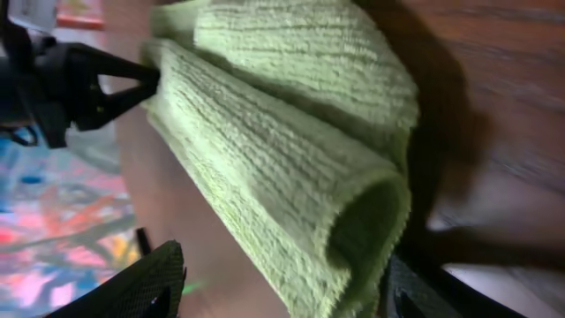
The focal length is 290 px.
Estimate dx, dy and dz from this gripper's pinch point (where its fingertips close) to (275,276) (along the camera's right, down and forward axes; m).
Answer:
(-0.001, 0.012, 0.018)

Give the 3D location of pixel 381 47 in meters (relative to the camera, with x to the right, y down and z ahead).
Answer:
(0.028, -0.031, 0.080)

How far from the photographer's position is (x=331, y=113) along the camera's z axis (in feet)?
0.294

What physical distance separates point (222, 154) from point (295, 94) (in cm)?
3.7

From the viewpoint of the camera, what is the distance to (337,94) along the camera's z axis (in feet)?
0.283

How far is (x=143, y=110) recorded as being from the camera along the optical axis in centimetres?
41.5

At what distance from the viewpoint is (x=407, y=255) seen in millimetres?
81

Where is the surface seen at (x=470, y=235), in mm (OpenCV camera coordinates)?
(48, 19, 71)

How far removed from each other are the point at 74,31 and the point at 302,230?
112.7 cm

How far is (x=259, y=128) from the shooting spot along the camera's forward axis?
0.320 feet

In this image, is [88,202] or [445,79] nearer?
[445,79]

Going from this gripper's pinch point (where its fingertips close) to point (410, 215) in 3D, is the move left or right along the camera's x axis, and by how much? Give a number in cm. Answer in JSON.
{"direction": "right", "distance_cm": 3.9}

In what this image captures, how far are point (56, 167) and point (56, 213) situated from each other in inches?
7.93

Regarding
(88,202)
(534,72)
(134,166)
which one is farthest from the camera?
(88,202)

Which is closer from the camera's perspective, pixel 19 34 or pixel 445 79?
pixel 445 79

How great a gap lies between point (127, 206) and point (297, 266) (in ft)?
4.512

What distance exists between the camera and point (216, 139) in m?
0.118

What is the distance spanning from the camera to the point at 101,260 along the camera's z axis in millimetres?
1291

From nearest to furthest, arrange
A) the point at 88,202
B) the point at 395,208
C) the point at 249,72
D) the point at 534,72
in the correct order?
the point at 534,72, the point at 395,208, the point at 249,72, the point at 88,202

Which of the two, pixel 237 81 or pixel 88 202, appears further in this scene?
pixel 88 202

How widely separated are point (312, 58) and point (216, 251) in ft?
0.633

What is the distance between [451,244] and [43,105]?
27.0cm

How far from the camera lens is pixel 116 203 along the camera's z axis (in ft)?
4.111

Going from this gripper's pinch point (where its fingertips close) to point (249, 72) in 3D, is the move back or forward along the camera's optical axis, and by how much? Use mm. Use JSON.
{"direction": "forward", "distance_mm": 34}

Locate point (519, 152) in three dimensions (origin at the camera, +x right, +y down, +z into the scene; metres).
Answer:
(0.051, -0.001, 0.060)

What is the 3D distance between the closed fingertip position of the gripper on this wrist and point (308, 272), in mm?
10

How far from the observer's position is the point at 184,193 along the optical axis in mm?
298
